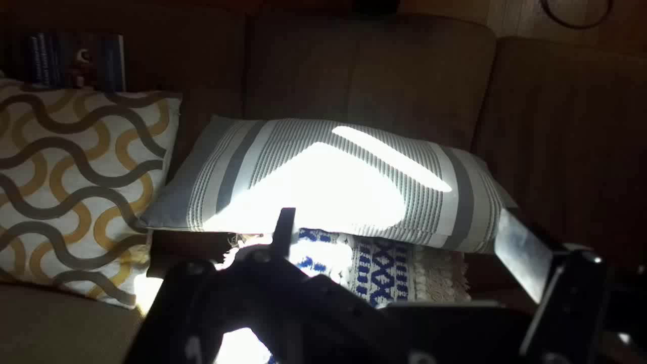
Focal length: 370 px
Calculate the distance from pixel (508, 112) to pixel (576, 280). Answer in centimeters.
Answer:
Approximately 79.9 cm.
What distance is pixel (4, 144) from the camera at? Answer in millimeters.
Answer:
Approximately 711 mm.
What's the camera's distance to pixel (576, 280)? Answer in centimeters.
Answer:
Approximately 9.8 cm.
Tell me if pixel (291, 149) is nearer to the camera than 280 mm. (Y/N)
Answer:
N.
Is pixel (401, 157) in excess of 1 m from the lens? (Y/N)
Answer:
N.
